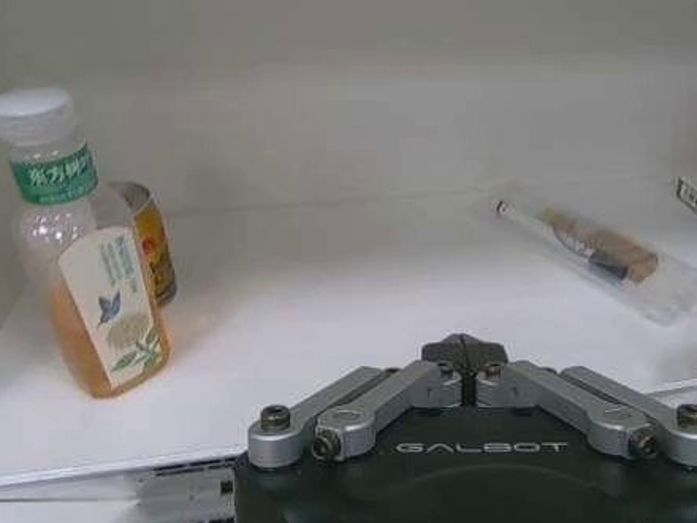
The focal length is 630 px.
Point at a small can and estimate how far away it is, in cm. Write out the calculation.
Position in the image: (140, 194)
Edges: (129, 183), (173, 295)
Span in pixels = √((173 - 129)² + (295 - 183)²) = 120 px
Physical span ≈ 9.7 cm
Distance = focal length · physical span / span in pixels = 630 · 9.7 / 120 = 50.9 cm
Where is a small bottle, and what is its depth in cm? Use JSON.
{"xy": [73, 229], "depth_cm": 35.9}
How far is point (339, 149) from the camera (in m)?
0.608
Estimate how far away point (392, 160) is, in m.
0.625
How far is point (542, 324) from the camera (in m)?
0.495
